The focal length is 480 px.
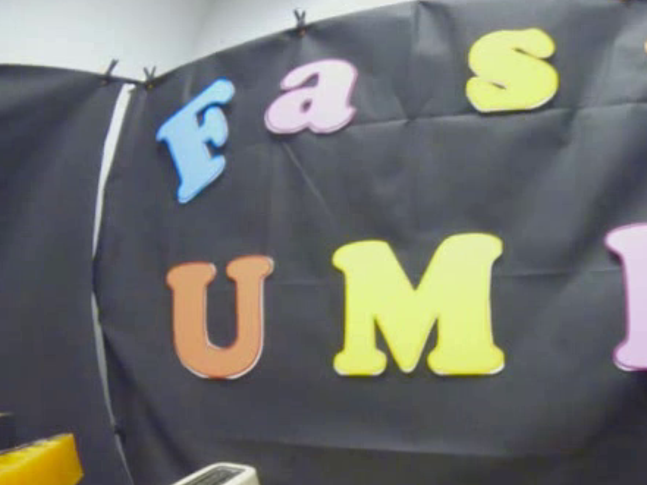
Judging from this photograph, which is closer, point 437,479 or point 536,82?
point 437,479

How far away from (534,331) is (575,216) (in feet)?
0.895

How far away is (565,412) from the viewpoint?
2.346 feet

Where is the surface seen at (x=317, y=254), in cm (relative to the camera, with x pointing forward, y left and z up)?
(105.0, 1.3, -2.9)

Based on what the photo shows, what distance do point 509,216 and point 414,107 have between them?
378 mm

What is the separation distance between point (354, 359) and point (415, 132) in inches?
22.73

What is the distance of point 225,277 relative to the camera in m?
1.152

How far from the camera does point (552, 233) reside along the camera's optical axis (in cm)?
82.5

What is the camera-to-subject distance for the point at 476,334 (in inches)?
33.60

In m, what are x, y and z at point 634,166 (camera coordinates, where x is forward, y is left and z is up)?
(0.765, -0.576, 0.204)

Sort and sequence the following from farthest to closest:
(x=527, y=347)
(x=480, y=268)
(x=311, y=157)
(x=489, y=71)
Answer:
(x=311, y=157)
(x=489, y=71)
(x=480, y=268)
(x=527, y=347)

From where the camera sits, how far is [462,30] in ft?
3.426

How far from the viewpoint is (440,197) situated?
96.8cm

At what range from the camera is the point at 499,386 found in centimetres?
79.7

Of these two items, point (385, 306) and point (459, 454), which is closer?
point (459, 454)

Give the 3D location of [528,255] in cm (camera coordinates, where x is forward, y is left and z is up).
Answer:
(84.0, -39.1, -2.1)

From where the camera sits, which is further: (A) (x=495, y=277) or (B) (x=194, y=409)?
(B) (x=194, y=409)

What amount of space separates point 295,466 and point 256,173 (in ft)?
2.595

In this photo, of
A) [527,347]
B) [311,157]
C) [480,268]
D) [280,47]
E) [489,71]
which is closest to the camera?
[527,347]

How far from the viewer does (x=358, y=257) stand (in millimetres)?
1002

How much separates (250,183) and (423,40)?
0.571 metres

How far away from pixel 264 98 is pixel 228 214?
362 mm

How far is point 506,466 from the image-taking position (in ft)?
2.444
